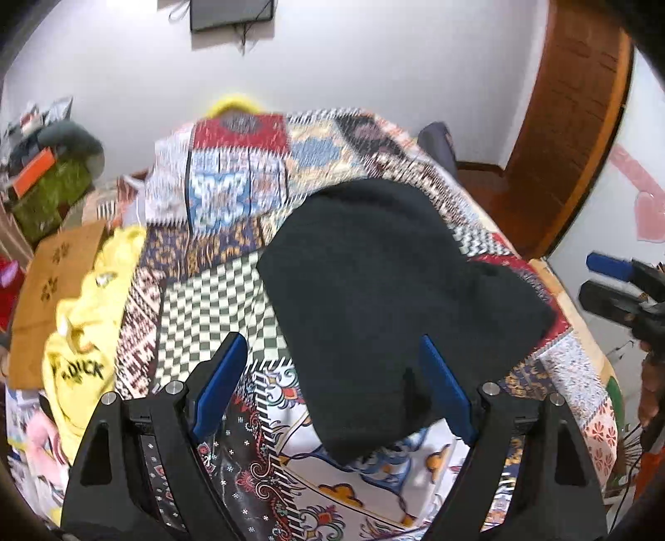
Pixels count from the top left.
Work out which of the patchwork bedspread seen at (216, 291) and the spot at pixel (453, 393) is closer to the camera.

The spot at pixel (453, 393)

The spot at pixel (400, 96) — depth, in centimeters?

127.3cm

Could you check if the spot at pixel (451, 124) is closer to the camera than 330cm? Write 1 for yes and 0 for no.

1

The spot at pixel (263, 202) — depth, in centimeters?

49.0cm

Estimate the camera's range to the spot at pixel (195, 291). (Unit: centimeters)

34.2cm

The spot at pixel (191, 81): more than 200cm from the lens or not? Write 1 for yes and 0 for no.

0

